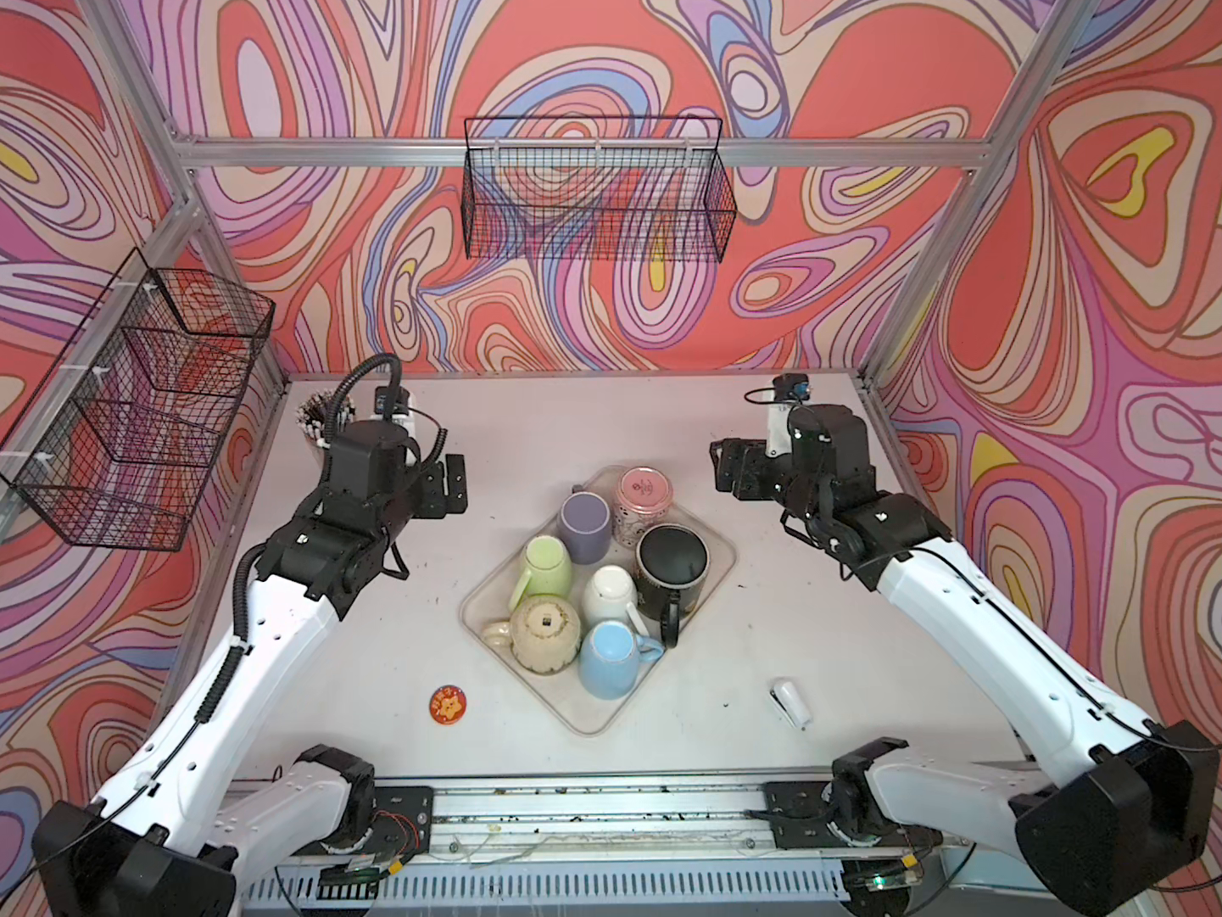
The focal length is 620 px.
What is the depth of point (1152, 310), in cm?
68.5
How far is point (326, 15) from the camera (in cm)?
80.2
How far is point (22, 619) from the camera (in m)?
0.665
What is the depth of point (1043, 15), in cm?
79.3
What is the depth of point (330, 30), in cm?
81.4
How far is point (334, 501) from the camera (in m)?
0.553
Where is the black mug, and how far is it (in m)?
(671, 578), 0.825 m
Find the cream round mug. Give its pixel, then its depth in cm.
(543, 633), 81.2 cm
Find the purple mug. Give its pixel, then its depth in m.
(584, 517), 0.929 m
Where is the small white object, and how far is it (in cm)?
(789, 701), 81.6 cm
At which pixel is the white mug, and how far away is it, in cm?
(609, 592), 82.2 cm
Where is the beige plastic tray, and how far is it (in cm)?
(589, 598), 85.3 cm
